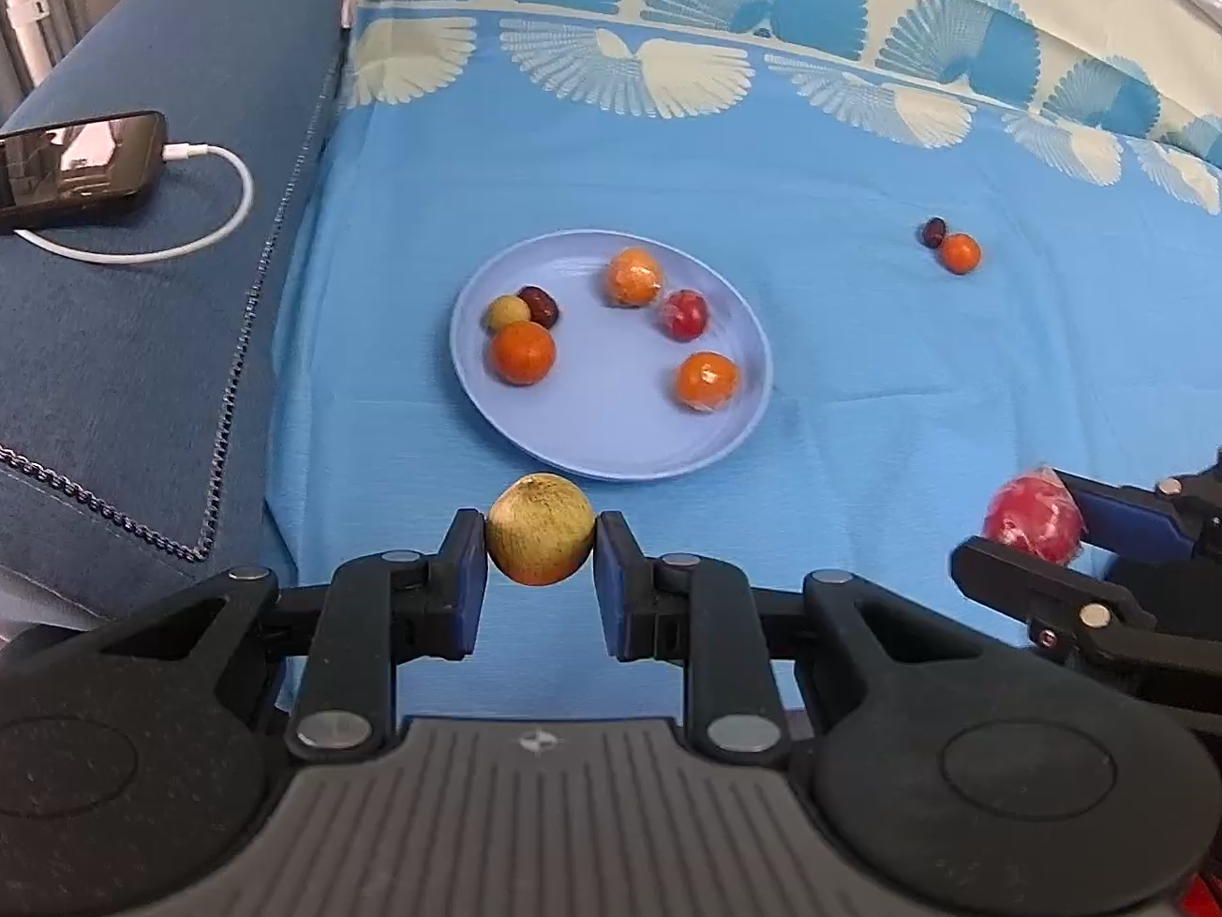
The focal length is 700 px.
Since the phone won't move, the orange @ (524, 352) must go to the left in the image to meet it.
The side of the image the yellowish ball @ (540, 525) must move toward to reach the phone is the left.
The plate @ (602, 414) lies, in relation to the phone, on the right side of it in the image.
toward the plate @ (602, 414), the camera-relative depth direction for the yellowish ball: farther
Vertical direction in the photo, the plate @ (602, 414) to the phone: up.
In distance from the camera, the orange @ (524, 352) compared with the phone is farther.
